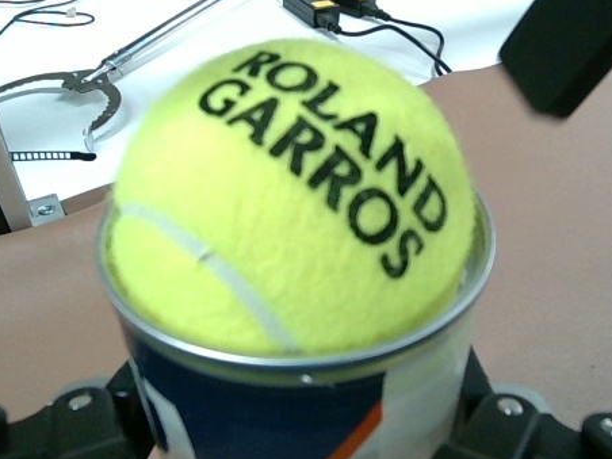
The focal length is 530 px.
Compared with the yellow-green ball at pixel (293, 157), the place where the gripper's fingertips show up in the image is lower.
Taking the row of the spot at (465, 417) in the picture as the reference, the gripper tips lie above it.
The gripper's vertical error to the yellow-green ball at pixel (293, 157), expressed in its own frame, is 7.1 centimeters up.
